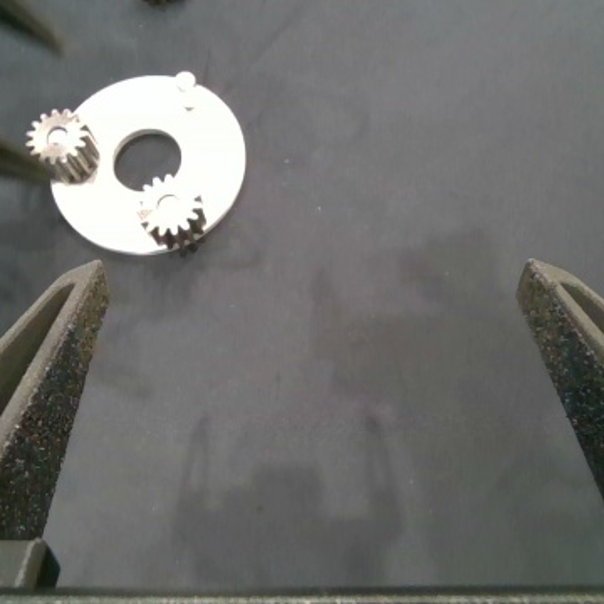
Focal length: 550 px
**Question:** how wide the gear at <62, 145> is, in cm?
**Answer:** About 4.7 cm

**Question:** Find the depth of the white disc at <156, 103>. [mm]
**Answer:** About 400 mm

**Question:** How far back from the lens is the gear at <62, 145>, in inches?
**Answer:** About 14.4 in

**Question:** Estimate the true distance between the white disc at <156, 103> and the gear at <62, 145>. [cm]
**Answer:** About 7.8 cm

